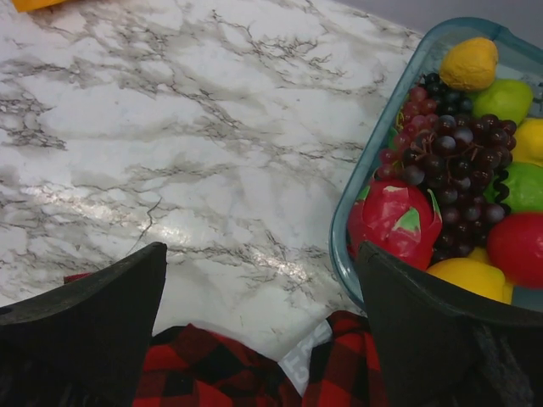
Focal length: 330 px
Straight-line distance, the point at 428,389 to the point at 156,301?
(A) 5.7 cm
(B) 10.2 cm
B

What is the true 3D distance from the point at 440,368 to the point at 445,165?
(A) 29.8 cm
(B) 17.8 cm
A

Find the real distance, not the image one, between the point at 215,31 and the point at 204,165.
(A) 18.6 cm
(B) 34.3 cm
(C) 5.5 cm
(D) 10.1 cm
A

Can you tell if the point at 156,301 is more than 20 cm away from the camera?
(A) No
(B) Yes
A

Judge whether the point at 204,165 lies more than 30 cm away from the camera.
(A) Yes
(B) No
A

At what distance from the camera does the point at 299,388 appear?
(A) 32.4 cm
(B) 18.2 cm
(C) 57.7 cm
A

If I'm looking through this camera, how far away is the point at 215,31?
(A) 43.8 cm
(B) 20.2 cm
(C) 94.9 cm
A

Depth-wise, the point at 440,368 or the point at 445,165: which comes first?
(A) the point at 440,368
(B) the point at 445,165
A

